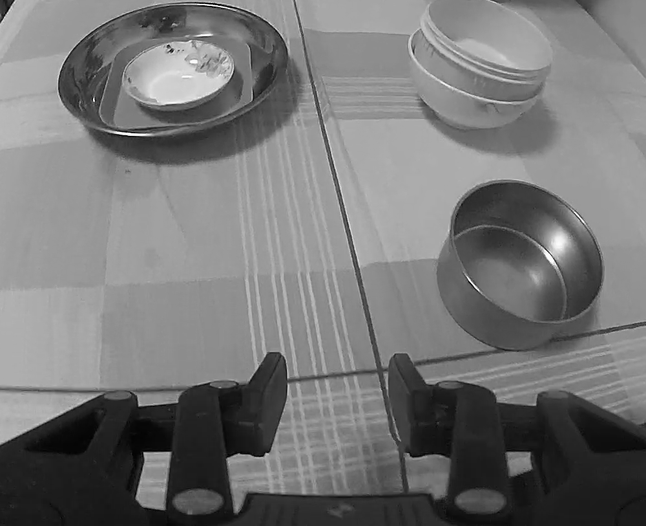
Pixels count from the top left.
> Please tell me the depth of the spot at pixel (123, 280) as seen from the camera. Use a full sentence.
From the viewpoint of this photo, the spot at pixel (123, 280) is 0.310 meters away.
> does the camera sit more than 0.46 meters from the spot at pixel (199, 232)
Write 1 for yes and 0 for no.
0
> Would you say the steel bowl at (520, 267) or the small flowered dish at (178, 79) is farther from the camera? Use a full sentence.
From the camera's viewpoint, the farther of the steel bowl at (520, 267) and the small flowered dish at (178, 79) is the small flowered dish.
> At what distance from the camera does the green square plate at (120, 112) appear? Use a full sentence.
The green square plate at (120, 112) lies at roughly 0.390 meters from the camera.
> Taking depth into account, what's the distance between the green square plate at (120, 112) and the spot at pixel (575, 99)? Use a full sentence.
The direct distance between the green square plate at (120, 112) and the spot at pixel (575, 99) works out to 0.474 meters.
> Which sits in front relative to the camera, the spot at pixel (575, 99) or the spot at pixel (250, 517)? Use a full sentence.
Of the spot at pixel (575, 99) and the spot at pixel (250, 517), the lower depth value goes to the spot at pixel (250, 517).
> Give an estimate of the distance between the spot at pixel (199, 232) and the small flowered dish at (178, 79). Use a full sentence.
In the real scene, the spot at pixel (199, 232) and the small flowered dish at (178, 79) are separated by 0.179 meters, point to point.
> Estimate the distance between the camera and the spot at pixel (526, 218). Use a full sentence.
The camera is separated from the spot at pixel (526, 218) by 0.336 meters.
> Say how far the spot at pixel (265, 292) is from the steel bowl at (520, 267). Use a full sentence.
The vector from the spot at pixel (265, 292) to the steel bowl at (520, 267) has a length of 0.188 meters.
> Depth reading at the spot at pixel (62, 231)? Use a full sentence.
The spot at pixel (62, 231) lies at roughly 0.324 meters from the camera.
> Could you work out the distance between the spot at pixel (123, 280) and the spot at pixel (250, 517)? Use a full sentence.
The actual distance between the spot at pixel (123, 280) and the spot at pixel (250, 517) is close to 0.283 meters.
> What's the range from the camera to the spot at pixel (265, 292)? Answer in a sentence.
The distance from the camera to the spot at pixel (265, 292) comes out to 0.317 meters.
